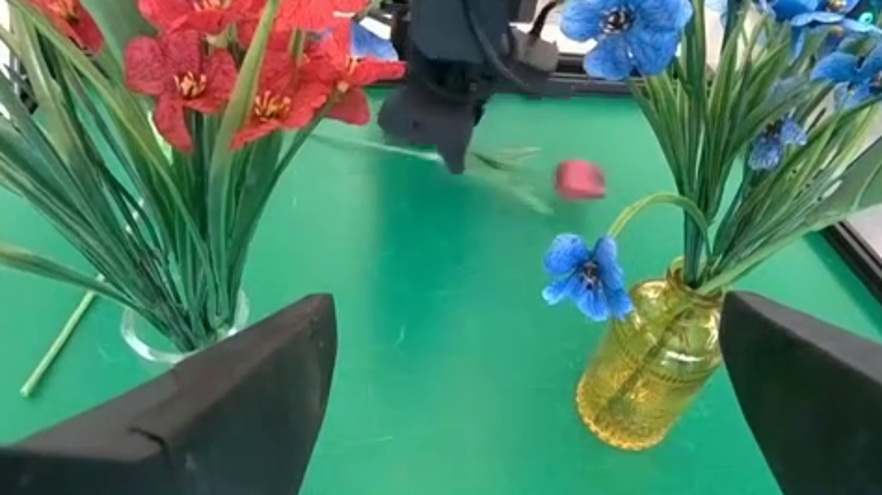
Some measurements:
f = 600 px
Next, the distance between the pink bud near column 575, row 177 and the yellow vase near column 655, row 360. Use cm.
26.9
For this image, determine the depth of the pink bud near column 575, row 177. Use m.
0.558
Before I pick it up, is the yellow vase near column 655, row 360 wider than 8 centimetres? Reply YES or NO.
NO
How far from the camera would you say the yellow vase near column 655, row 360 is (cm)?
31.5
